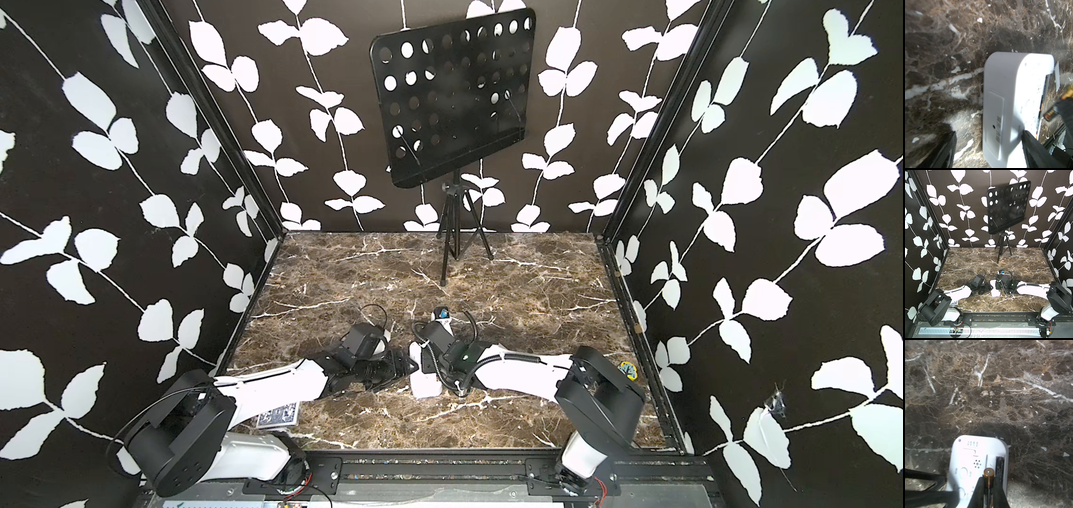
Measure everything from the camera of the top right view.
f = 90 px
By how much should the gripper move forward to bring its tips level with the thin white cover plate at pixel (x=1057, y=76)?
roughly 18.4 centimeters

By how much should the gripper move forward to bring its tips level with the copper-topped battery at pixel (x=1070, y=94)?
roughly 1.7 centimeters

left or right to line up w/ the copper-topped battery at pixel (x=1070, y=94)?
right

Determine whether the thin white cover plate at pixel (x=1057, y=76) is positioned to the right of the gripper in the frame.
yep

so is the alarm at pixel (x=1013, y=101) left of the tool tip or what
nope

